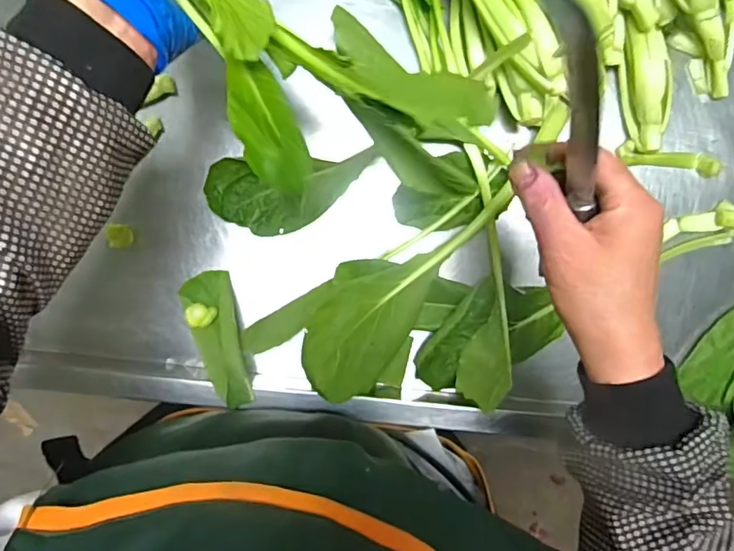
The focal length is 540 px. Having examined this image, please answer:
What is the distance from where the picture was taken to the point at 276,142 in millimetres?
311

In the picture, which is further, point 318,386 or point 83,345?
point 83,345

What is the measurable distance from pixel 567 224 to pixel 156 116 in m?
0.359

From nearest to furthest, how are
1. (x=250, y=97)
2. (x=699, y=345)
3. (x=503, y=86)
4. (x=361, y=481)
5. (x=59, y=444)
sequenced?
1. (x=361, y=481)
2. (x=250, y=97)
3. (x=59, y=444)
4. (x=503, y=86)
5. (x=699, y=345)

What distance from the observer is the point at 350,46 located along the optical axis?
43.5 cm

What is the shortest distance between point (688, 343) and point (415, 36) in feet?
1.223

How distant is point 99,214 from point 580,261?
0.253 meters

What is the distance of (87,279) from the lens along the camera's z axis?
1.590 feet

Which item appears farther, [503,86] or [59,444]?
[503,86]

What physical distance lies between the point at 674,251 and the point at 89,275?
0.529 m

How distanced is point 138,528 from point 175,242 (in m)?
0.324

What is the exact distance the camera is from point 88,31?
260mm

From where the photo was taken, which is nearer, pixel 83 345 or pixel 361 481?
pixel 361 481

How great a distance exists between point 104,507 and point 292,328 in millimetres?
268

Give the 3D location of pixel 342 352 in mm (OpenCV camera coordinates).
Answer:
(-20, 64, 445)

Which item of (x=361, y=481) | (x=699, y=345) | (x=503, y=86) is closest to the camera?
(x=361, y=481)

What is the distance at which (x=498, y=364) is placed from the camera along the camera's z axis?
46.1 centimetres

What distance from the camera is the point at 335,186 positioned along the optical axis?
1.544ft

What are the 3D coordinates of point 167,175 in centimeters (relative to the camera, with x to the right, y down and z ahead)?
(-17.4, -8.7, 47.1)

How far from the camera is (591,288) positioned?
0.286 meters

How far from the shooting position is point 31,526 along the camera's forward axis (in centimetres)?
20.6

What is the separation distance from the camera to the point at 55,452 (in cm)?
38.4

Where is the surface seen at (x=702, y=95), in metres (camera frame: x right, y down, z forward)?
(0.305, -0.163, 0.490)
